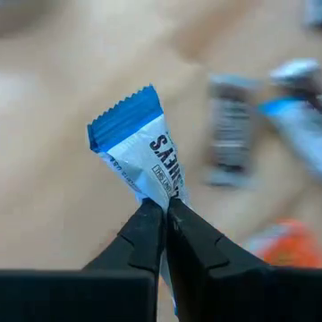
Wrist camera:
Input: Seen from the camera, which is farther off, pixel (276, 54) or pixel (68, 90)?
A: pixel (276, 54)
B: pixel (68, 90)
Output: A
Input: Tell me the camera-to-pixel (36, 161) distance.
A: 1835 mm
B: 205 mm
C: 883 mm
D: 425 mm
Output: B
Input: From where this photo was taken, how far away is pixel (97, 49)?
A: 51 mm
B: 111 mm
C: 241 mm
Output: C
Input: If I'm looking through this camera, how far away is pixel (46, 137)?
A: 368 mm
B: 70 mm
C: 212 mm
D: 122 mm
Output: C
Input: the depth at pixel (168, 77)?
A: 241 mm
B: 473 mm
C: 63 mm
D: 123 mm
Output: A
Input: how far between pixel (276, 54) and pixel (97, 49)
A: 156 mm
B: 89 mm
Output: A
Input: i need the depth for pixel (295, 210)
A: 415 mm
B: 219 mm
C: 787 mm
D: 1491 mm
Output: B
